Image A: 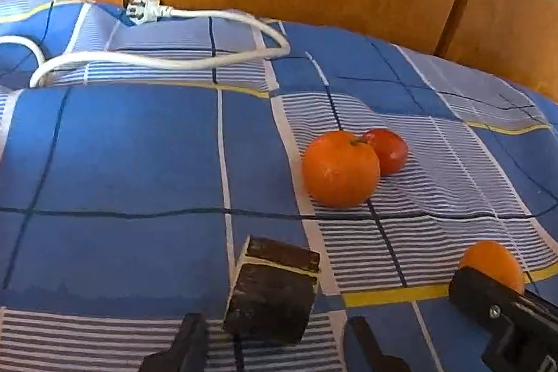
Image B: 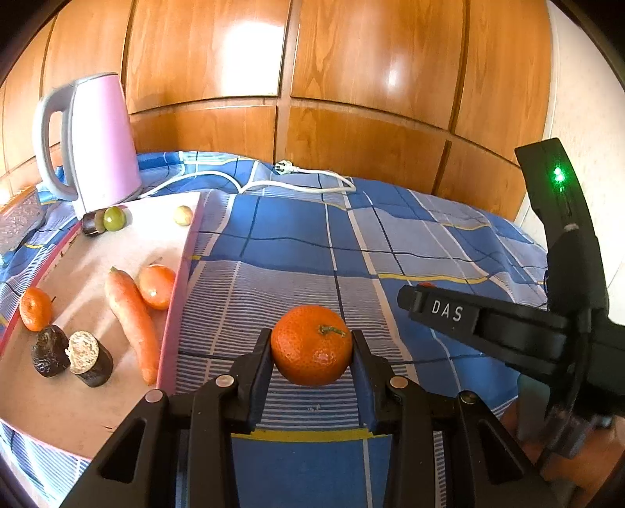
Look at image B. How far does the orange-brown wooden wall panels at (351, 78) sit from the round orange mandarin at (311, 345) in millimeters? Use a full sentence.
The distance separating the round orange mandarin at (311, 345) and the orange-brown wooden wall panels at (351, 78) is roughly 499 millimeters.
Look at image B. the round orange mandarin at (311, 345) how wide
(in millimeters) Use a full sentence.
To fit around the round orange mandarin at (311, 345), the fingers should spread 36 millimeters.
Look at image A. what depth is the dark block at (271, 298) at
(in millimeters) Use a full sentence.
Measured from the camera, the dark block at (271, 298) is 110 millimeters away.
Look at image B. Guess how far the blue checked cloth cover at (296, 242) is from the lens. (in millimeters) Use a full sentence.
The blue checked cloth cover at (296, 242) appears at a camera distance of 266 millimeters.
